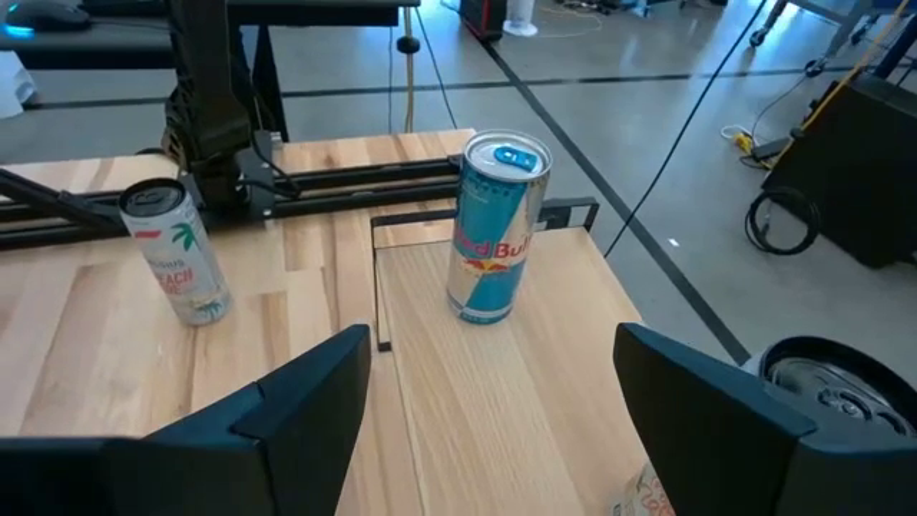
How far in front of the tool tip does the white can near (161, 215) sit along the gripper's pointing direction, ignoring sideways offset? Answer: Approximately 287 millimeters.
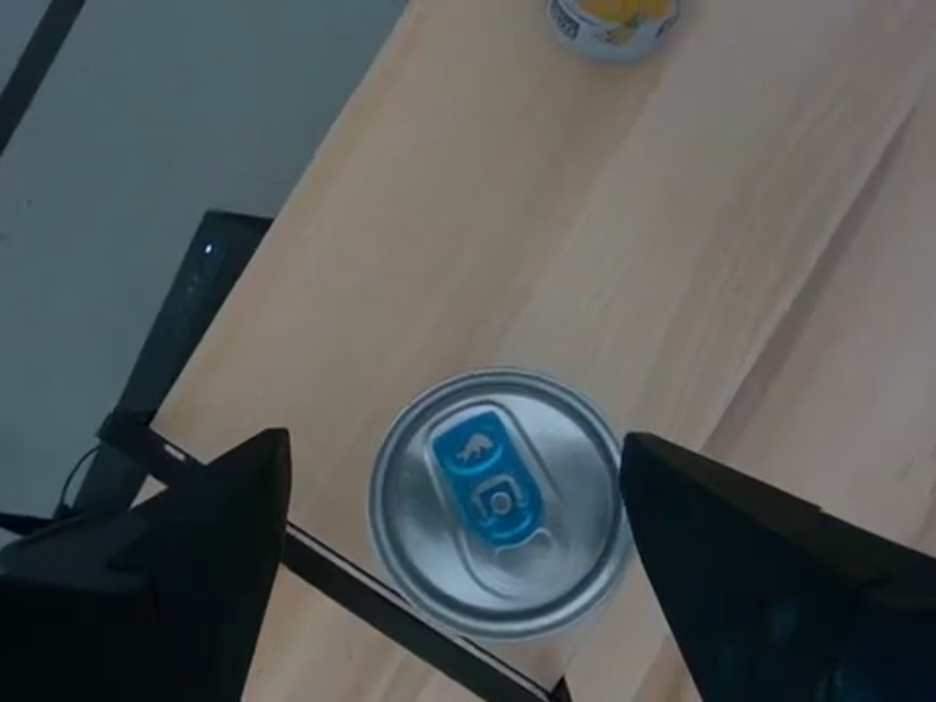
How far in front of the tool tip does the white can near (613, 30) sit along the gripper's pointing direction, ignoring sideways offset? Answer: Approximately 166 millimeters.
